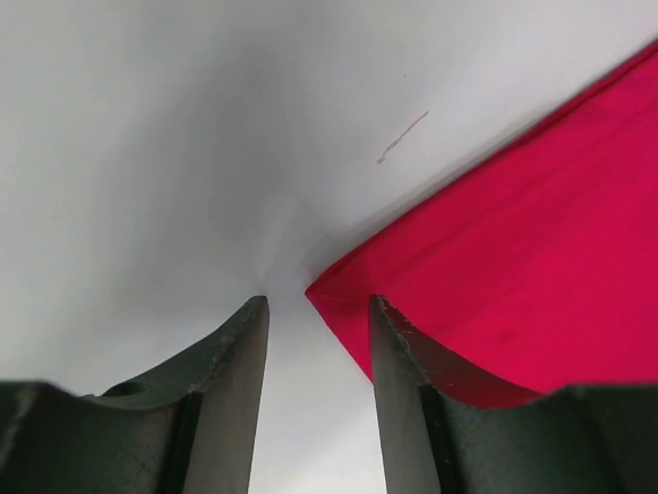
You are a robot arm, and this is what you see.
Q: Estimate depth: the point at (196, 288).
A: about 14.8 centimeters
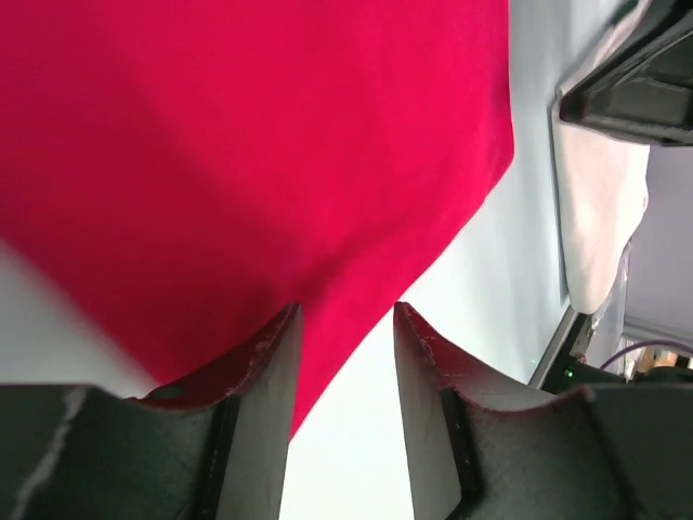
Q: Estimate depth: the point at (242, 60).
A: about 12.5 centimeters
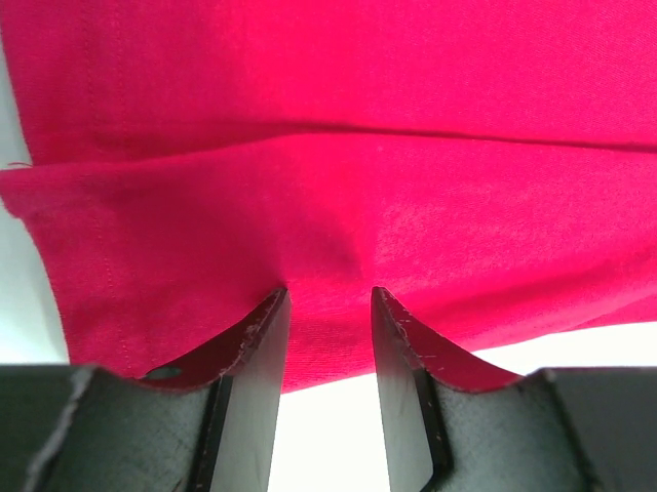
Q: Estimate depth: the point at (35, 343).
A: about 13.2 centimeters
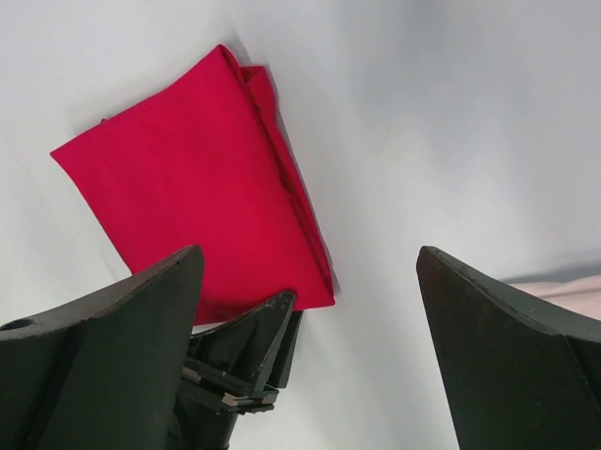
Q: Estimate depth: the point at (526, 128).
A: about 25.6 centimeters
